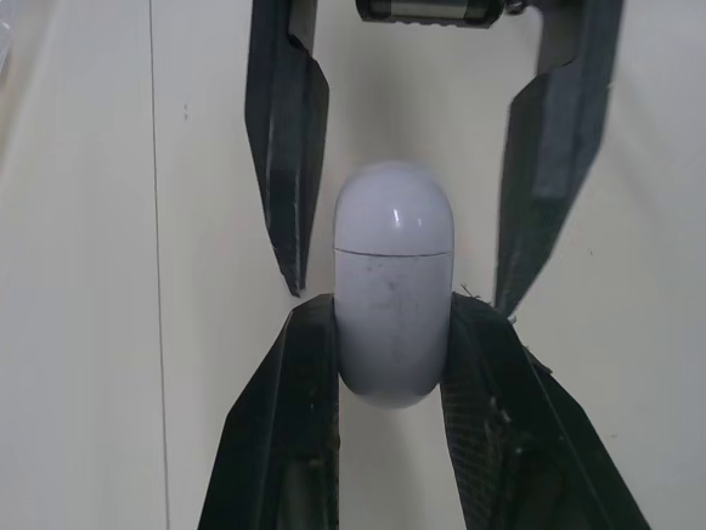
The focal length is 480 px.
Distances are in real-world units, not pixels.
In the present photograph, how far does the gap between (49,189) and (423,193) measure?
0.327m

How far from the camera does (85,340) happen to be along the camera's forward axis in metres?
0.271

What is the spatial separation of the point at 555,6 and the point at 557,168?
0.038 metres

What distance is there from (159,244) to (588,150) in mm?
247

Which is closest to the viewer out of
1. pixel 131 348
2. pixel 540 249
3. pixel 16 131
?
pixel 540 249

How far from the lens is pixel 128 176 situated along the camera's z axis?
30.6cm

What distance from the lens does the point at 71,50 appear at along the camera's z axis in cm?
35.9

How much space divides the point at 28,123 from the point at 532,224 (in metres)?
0.382

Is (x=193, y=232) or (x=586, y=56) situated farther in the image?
(x=193, y=232)

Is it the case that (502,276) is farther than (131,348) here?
No

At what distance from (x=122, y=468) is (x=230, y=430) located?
21.9cm

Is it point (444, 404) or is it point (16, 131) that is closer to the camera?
point (444, 404)

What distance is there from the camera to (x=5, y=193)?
12.91 inches

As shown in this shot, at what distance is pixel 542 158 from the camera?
0.095 meters

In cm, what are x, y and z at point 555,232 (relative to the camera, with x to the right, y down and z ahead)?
(4.1, -0.7, 9.7)

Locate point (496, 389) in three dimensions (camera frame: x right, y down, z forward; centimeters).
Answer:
(2.0, 1.7, 6.6)

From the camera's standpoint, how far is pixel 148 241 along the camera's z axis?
285 millimetres

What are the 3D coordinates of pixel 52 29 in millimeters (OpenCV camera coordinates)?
(-237, -186, 371)

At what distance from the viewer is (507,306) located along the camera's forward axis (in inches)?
4.18

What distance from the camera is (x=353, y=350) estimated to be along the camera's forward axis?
8.0 centimetres

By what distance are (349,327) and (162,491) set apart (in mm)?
204

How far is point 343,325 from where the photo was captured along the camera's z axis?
3.20 inches

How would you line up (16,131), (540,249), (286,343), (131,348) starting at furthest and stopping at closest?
(16,131) → (131,348) → (540,249) → (286,343)
